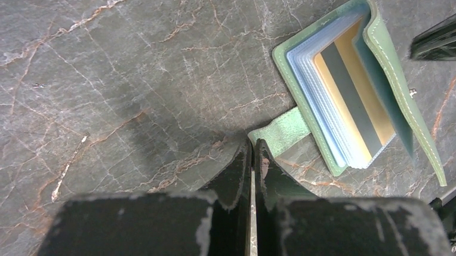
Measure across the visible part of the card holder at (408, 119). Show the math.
True span ≈ 6.5 cm
Opposite edges: (309, 130), (408, 88)
Apparent span = sqrt((408 - 309)^2 + (130 - 88)^2) = 108 px
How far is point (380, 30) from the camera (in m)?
0.118
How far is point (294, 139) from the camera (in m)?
0.173
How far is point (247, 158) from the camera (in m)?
0.112
